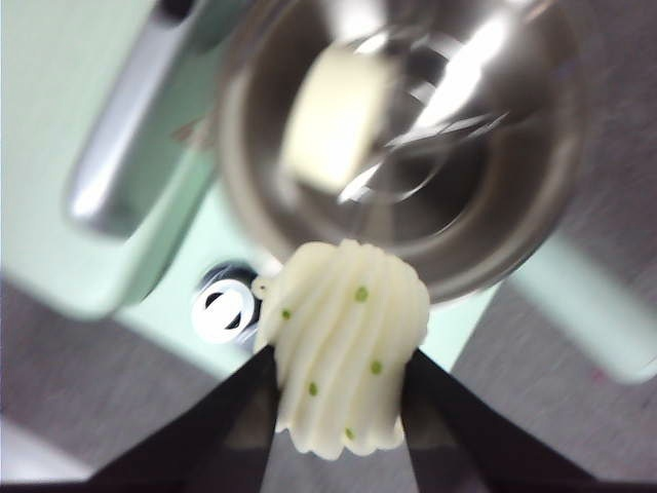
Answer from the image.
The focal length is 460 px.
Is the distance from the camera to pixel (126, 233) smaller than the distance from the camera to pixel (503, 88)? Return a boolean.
False
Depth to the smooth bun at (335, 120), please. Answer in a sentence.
The camera's distance to the smooth bun at (335, 120) comes out to 20.9cm.
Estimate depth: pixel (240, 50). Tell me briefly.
Pixel (240, 50) is at a depth of 19.0cm.
